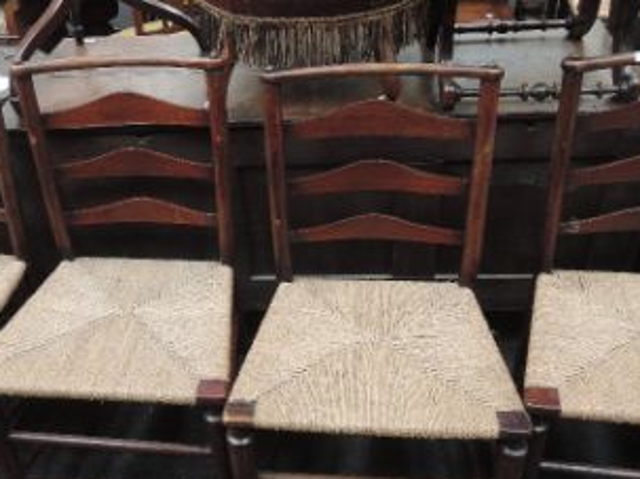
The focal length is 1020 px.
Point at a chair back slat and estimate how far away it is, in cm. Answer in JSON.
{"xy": [381, 167], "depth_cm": 194.3}
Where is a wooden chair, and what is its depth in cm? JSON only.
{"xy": [377, 321], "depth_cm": 192.2}
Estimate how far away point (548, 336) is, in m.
1.862
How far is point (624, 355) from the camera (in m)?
1.808
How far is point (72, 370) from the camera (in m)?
1.854
